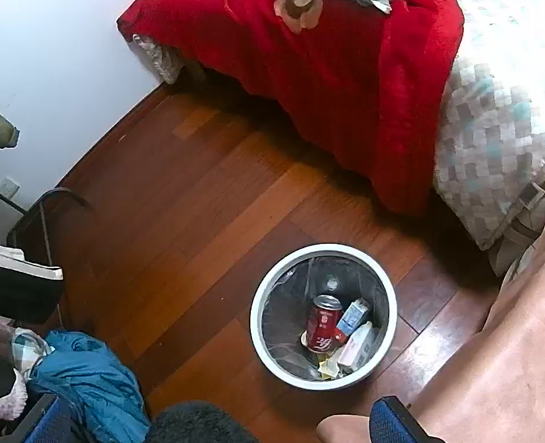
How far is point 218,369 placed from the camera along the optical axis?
2.794 ft

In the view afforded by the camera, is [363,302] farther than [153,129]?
No

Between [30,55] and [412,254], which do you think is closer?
[412,254]

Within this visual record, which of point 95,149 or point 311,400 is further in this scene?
point 95,149

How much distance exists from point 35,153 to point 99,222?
491mm

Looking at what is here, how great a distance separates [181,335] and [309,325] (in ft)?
1.31

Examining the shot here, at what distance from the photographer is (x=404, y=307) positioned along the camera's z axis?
2.608ft

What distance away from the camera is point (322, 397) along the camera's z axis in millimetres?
741

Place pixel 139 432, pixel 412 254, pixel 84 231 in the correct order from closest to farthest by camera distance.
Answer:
1. pixel 139 432
2. pixel 412 254
3. pixel 84 231

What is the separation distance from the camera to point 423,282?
81.3 centimetres

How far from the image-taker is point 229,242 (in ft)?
3.46

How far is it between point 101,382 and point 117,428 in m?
0.12

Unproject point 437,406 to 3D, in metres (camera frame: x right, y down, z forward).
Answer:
(0.180, 0.179, 0.311)

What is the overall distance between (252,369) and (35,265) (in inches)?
24.13

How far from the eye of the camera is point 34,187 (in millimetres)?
1419

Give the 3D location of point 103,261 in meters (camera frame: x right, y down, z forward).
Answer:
(-0.606, 0.131, 1.193)

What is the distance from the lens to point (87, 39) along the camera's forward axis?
125.3cm

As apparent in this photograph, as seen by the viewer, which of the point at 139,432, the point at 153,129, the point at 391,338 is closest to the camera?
the point at 391,338

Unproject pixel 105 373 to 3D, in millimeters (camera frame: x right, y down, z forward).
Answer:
(-387, 348, 720)

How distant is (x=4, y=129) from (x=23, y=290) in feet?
1.76

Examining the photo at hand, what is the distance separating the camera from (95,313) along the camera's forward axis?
1079 mm

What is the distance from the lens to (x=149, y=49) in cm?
138.6

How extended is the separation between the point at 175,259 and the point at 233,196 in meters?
0.27
